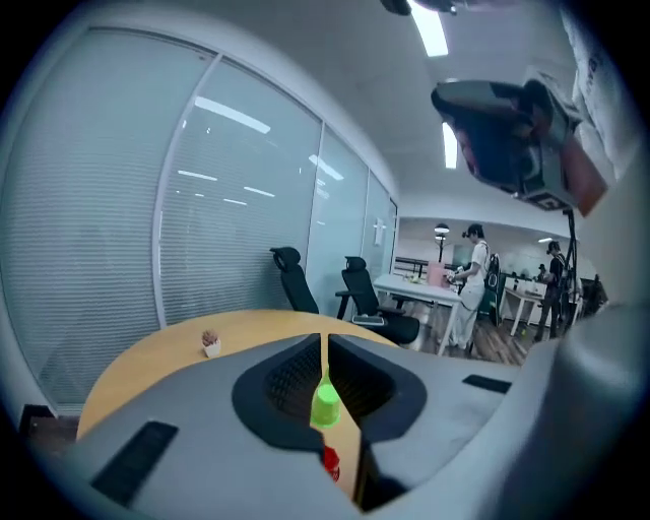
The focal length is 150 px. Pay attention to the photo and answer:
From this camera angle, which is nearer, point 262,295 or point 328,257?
point 262,295

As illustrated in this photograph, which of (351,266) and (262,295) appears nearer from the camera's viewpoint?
(262,295)

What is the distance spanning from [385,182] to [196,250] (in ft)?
10.387

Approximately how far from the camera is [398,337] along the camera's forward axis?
1.150m

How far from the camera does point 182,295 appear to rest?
0.677 meters

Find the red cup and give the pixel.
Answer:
(331,461)

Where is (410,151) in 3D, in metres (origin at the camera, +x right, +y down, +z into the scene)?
(1.903, -2.385, 2.641)

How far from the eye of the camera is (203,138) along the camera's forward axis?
1.948 feet

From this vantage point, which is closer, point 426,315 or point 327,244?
point 327,244

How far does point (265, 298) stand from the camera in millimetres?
1129

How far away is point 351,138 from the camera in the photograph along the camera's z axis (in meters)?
1.671

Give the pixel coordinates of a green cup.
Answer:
(325, 404)

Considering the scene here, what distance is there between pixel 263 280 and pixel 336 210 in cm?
107.8

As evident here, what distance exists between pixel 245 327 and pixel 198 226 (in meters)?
0.611

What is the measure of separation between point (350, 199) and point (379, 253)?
146.5 centimetres

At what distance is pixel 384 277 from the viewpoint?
2.201 meters

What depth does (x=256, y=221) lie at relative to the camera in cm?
98.1

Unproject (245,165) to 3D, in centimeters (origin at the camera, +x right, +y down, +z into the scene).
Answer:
(-50.5, -62.4, 83.2)

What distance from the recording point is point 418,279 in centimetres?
196.0
